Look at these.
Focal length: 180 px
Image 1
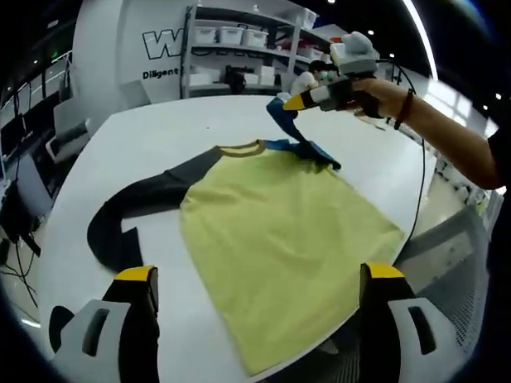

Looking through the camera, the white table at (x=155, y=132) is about 49.2cm away.
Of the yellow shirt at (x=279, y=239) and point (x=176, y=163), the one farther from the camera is point (x=176, y=163).
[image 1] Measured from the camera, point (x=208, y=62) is 203.6cm away.
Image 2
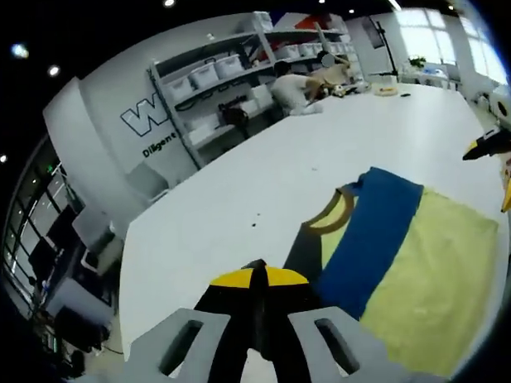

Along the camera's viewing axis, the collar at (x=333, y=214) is 32.5cm out.
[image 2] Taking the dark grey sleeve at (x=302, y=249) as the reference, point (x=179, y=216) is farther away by 28.5cm.
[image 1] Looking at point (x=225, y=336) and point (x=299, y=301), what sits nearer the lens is point (x=225, y=336).
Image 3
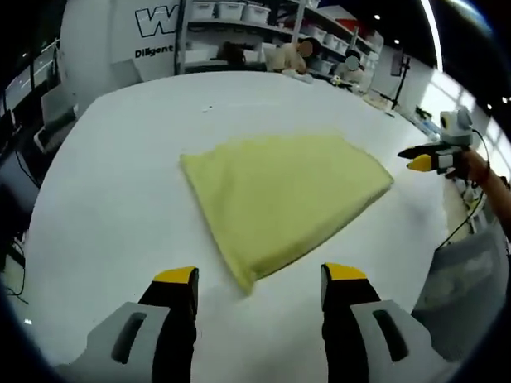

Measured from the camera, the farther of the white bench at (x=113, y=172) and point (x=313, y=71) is point (x=313, y=71).
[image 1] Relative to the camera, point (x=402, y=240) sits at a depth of 24.6cm.
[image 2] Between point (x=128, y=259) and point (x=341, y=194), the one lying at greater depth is point (x=128, y=259).
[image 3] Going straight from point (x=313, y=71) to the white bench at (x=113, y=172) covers 315.2cm.
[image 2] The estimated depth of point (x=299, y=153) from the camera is 59.7cm.
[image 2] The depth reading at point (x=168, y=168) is 224.1cm.
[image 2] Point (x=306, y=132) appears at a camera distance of 73.3cm.
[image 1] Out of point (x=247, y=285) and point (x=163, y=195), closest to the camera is point (x=247, y=285).
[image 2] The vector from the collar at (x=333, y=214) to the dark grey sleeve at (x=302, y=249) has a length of 9.6cm.
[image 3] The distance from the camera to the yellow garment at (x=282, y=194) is 22.5cm.
